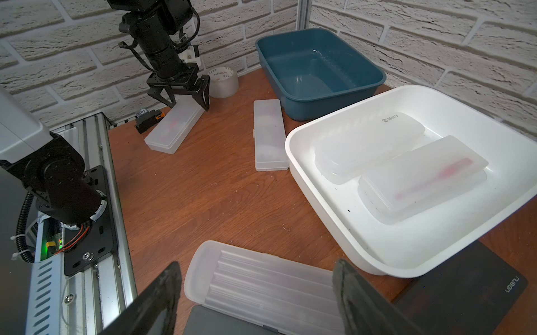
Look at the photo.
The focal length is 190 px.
Looking down the gripper's axis, the fingertips are behind the ribbed frosted case at [246, 275] by 10.3 cm.
Compared with the jaws, the ribbed frosted case at [246, 275] is off to the left.
